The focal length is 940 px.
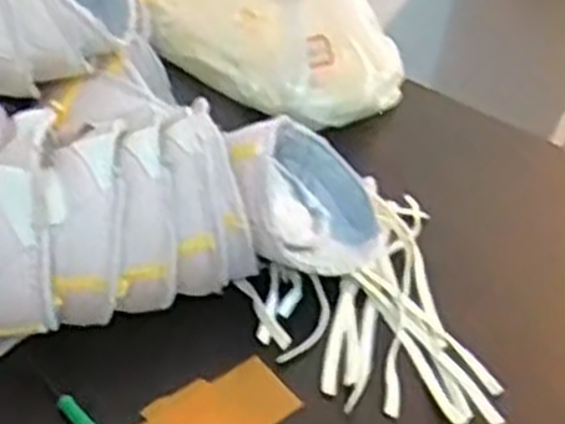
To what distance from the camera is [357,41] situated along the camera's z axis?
0.768 m

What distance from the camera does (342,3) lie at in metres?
0.774

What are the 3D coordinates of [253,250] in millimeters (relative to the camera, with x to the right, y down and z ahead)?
(-17, 22, 545)

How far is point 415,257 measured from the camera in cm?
61.3

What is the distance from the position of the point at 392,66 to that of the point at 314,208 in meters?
0.211

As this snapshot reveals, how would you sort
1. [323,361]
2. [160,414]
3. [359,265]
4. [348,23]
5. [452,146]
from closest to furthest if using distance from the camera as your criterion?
[160,414] → [323,361] → [359,265] → [348,23] → [452,146]

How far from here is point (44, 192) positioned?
0.475 meters

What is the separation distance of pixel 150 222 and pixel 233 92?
31.0cm

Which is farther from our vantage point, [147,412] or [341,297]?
[341,297]

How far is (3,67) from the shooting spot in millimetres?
547

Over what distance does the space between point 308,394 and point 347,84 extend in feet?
1.067

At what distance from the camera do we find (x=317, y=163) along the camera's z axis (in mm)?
639

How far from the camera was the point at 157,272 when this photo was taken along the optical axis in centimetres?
51.1

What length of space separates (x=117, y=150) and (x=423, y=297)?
0.702ft

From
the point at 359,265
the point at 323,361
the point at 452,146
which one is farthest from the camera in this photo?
the point at 452,146

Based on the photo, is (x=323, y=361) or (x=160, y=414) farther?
(x=323, y=361)

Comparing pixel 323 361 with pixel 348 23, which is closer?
pixel 323 361

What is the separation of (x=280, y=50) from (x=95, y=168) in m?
0.359

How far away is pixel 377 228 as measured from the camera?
633 mm

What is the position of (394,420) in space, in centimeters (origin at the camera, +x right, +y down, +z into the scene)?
(5.9, 11.0, 50.5)

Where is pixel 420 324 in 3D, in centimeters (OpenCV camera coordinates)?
(8.2, 6.7, 56.4)

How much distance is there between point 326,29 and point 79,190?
1.177 feet

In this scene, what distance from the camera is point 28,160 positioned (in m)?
0.461
